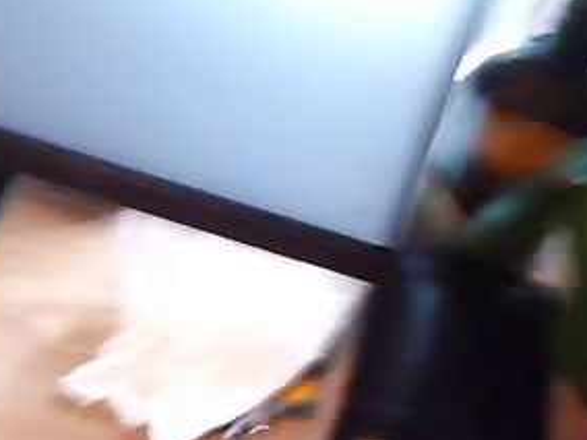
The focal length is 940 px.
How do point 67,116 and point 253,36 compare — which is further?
point 67,116

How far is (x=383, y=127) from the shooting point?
10.91 inches

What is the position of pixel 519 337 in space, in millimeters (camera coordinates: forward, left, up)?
(420, -101, -53)

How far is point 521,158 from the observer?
38.0 centimetres

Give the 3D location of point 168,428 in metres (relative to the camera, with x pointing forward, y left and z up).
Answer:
(0.392, 0.053, -0.088)

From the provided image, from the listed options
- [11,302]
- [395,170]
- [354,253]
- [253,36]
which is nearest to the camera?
[253,36]

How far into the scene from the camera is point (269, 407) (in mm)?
410

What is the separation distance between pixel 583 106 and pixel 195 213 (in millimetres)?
154

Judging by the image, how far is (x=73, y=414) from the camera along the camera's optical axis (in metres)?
0.402

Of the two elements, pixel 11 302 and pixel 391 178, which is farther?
pixel 11 302

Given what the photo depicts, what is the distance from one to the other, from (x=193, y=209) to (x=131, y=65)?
59 mm

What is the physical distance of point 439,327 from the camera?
417 mm

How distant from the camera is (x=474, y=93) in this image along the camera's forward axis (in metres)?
0.395

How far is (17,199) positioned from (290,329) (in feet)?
0.527

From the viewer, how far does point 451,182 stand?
17.03 inches

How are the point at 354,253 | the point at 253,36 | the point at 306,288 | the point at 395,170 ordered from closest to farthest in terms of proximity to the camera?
1. the point at 253,36
2. the point at 395,170
3. the point at 354,253
4. the point at 306,288

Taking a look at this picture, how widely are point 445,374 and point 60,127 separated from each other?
196mm

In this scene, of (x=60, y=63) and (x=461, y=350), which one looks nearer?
(x=60, y=63)

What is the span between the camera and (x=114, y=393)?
0.401m

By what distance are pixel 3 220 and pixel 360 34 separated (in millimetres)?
258

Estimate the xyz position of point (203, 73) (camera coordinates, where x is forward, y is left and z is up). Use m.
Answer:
(0.279, 0.026, 0.043)

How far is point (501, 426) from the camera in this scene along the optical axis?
39.5 centimetres

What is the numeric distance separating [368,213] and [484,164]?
109mm
